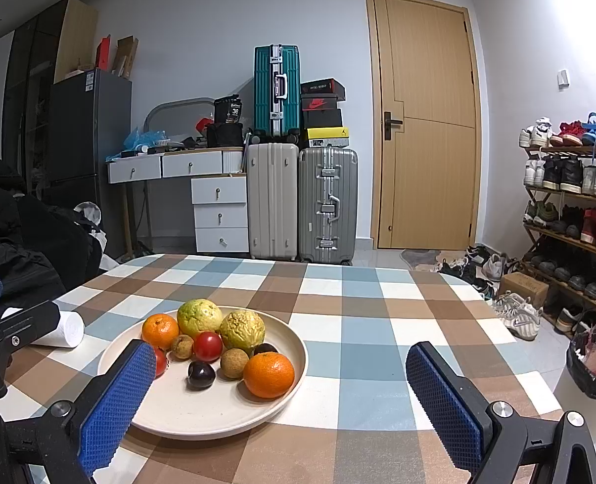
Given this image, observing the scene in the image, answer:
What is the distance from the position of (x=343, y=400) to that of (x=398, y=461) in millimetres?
82

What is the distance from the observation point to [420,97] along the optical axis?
2320mm

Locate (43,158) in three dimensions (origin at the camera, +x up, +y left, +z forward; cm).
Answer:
(79.5, 223.5, 191.2)

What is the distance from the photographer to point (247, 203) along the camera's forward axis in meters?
1.97

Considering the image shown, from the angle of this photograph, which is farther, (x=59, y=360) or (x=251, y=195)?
(x=251, y=195)

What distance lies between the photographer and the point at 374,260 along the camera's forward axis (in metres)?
2.40

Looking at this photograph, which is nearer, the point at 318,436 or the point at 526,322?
the point at 318,436

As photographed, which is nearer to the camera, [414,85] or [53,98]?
[53,98]

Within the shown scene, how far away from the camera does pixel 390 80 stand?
2.28 metres

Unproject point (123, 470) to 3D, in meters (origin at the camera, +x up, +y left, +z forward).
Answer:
(-0.162, 0.123, 0.143)

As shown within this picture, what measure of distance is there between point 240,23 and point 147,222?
77.86 inches

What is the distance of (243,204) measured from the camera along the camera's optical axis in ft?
6.45

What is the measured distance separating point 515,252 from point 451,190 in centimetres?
84.3

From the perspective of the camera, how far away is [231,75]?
2267 mm

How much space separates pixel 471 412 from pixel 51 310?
0.664ft

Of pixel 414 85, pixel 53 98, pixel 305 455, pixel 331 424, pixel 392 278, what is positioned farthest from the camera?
pixel 414 85

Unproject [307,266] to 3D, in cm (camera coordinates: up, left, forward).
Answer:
(-4.9, -1.9, 59.9)

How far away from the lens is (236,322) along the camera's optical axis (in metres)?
0.29

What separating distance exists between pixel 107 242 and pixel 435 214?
9.318 ft

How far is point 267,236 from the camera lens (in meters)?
2.02

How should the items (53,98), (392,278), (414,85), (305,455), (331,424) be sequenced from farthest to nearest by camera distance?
(414,85) → (53,98) → (392,278) → (331,424) → (305,455)

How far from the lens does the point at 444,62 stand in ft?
7.26

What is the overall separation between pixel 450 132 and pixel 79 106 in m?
3.12
